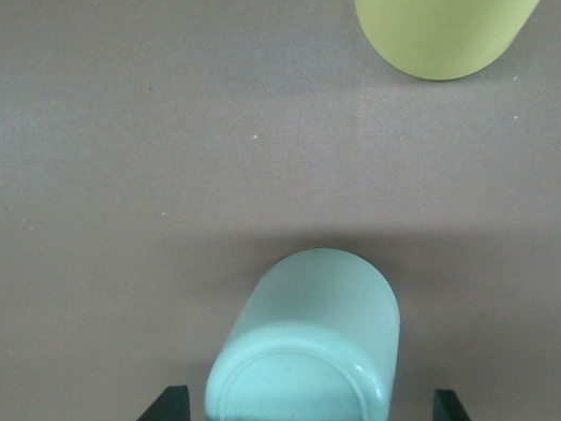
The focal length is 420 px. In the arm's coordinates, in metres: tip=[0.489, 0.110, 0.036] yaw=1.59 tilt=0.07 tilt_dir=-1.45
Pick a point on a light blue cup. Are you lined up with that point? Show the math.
Light blue cup: at (303, 375)
Where the gripper would land: (315, 399)
Offset right in the image ≈ 0.003 m
Offset up in the image ≈ 0.028 m
Image right, in the arm's axes = (cos(yaw), sin(yaw)) = (cos(1.59), sin(1.59)) = (-0.019, 1.000)
Image up, in the arm's axes = (-sin(yaw), cos(yaw)) = (-1.000, -0.019)
Move = offset right × image right + offset up × image up = 0.003 × (-0.019, 1.000) + 0.028 × (-1.000, -0.019) = (-0.028, 0.002) m
Goal = tip + move = (0.489, 0.110) + (-0.028, 0.002) = (0.461, 0.112) m
Distance to move = √((-0.028)² + 0.002²) = 0.028 m
Lined up (within 0.02 m)? 0.028 ≥ 0.02, so no
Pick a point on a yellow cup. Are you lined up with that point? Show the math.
Yellow cup: at (439, 34)
Where the gripper would land: (315, 399)
Offset right in the image ≈ 0.047 m
Offset up in the image ≈ 0.135 m
Image right, in the arm's axes = (cos(yaw), sin(yaw)) = (cos(1.59), sin(1.59)) = (-0.019, 1.000)
Image up, in the arm's axes = (-sin(yaw), cos(yaw)) = (-1.000, -0.019)
Move = offset right × image right + offset up × image up = 0.047 × (-0.019, 1.000) + 0.135 × (-1.000, -0.019) = (-0.136, 0.044) m
Goal = tip + move = (0.489, 0.110) + (-0.136, 0.044) = (0.353, 0.154) m
Distance to move = √((-0.136)² + 0.044²) = 0.143 m
Lined up (within 0.02 m)? 0.143 ≥ 0.02, so no
